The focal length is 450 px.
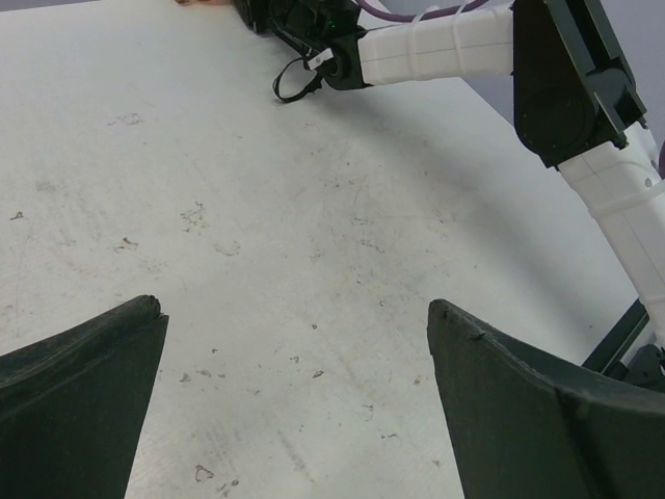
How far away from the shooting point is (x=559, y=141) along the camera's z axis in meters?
0.381

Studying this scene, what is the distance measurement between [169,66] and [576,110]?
1.451 feet

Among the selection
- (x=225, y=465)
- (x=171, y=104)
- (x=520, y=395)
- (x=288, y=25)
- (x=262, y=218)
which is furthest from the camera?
(x=288, y=25)

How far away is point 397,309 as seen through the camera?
457mm

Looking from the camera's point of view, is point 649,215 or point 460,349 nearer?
point 460,349

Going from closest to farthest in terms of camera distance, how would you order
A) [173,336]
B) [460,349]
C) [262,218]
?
[460,349], [173,336], [262,218]

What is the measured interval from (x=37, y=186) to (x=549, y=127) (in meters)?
0.454

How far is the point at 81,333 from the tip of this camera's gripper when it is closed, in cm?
6.5

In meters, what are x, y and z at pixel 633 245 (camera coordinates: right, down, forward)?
(0.256, -0.003, 0.394)

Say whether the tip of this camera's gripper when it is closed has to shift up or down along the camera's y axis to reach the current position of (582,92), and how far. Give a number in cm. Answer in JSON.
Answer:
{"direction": "up", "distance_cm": 13.9}

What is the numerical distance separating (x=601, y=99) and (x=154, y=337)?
37.0 cm

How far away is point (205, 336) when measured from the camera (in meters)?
0.378

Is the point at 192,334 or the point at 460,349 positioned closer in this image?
the point at 460,349

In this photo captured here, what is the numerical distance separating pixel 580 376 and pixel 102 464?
10.6 cm

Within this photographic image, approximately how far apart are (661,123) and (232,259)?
0.592m

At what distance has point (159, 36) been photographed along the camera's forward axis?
1.837 ft

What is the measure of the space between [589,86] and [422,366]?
27.2cm

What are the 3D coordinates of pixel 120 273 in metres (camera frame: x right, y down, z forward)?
(-0.186, 0.021, 0.382)

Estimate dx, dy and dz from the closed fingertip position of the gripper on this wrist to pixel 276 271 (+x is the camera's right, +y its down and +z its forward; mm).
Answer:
(-41, 3, 286)

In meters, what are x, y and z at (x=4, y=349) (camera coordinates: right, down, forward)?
(-0.248, 0.076, 0.322)

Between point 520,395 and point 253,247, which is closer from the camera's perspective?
point 520,395

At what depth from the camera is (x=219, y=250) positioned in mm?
427

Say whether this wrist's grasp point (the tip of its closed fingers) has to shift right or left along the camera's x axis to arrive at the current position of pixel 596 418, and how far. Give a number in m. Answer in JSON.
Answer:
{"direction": "right", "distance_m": 0.049}

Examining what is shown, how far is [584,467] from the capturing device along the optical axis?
0.065 meters

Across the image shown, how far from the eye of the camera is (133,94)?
49.6 cm

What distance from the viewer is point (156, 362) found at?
0.139m

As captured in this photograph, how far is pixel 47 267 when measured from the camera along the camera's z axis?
14.34 inches
